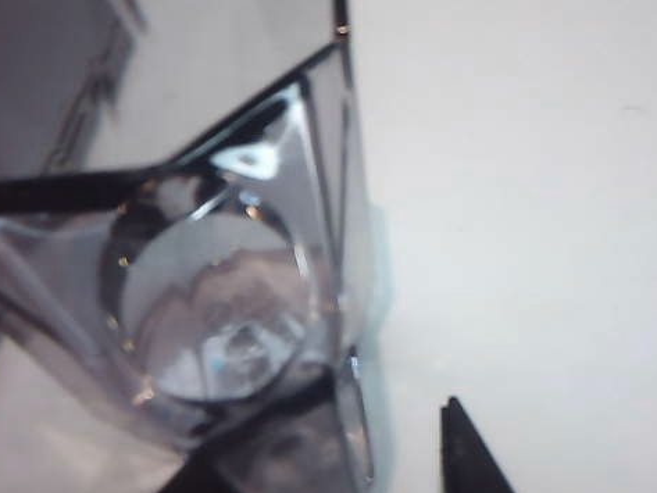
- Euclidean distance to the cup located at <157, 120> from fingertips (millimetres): 170
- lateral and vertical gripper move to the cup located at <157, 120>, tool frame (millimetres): 88 left; 22 down
